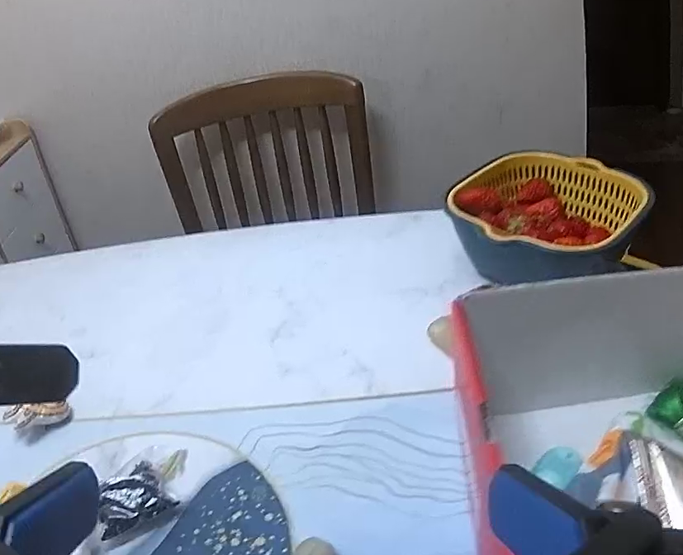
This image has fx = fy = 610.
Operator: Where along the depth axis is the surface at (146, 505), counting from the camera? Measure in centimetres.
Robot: 38.2 cm
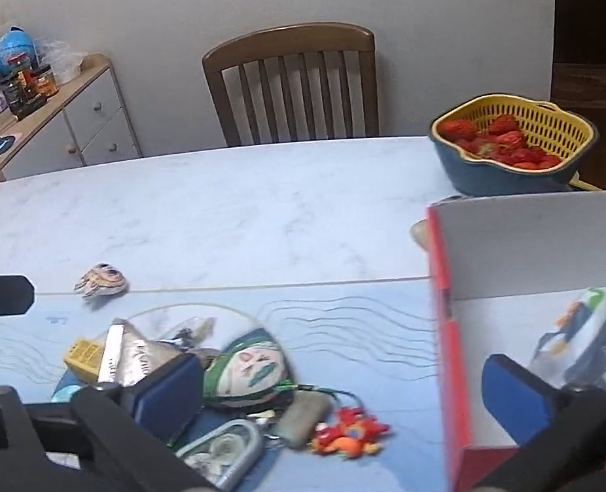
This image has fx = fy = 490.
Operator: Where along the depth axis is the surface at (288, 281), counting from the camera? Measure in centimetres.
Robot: 48.8 cm
